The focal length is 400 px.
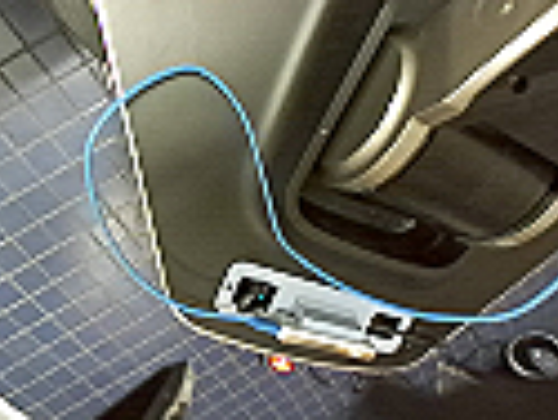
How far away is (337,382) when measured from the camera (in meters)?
0.97

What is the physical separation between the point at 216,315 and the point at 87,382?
0.53 metres

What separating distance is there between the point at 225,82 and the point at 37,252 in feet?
1.62

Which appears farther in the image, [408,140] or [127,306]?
[127,306]

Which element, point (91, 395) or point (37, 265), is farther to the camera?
point (91, 395)

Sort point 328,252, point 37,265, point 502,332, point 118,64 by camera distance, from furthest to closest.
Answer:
point 502,332 → point 37,265 → point 328,252 → point 118,64

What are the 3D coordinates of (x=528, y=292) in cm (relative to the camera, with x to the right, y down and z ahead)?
(61.5, 20.5, 103.4)

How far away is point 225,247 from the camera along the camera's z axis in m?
0.35

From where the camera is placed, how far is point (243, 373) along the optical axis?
2.821 ft

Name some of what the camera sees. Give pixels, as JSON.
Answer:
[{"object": "blue cable", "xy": [256, 145]}]

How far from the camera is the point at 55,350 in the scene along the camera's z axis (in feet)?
2.25

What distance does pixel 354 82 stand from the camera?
29.7 centimetres

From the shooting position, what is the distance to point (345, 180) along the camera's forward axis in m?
0.31

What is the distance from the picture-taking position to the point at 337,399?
3.255 feet

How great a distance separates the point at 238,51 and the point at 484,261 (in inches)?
13.33

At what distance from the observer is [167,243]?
1.088ft

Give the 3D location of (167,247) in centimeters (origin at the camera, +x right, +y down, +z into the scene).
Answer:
(-9.6, 3.2, 33.4)

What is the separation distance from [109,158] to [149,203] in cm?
32.2
